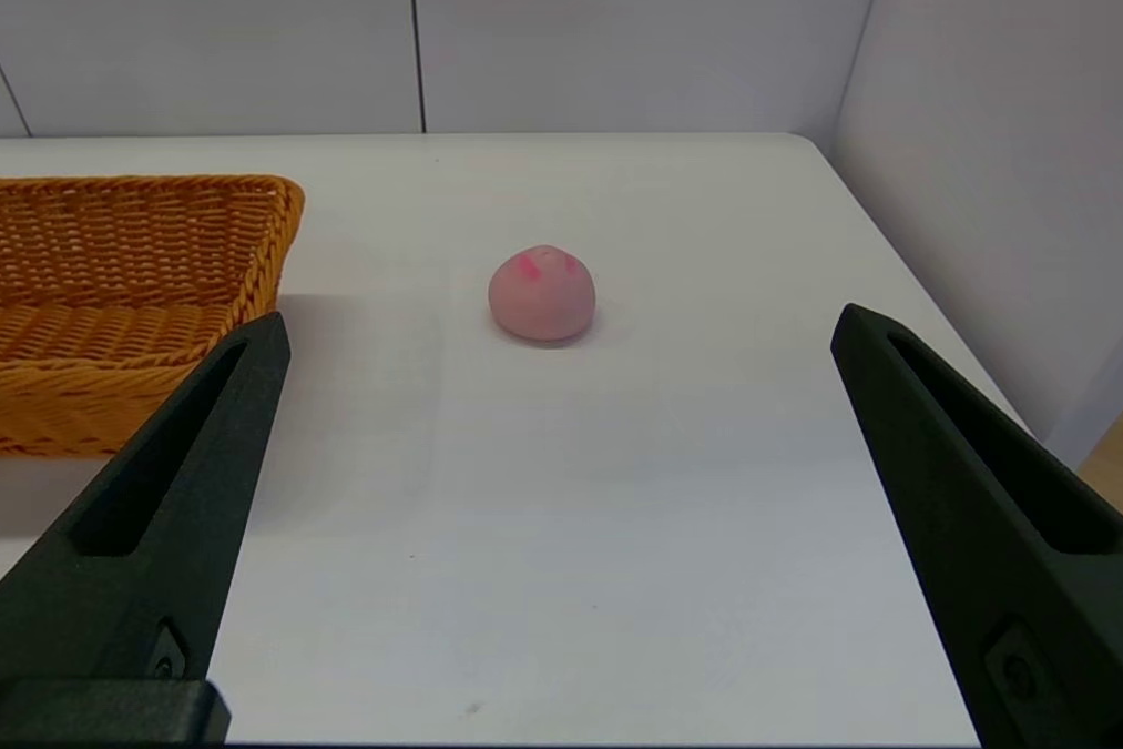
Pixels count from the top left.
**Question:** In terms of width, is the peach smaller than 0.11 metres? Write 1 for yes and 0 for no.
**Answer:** 1

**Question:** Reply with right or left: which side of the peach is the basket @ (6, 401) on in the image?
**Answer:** left

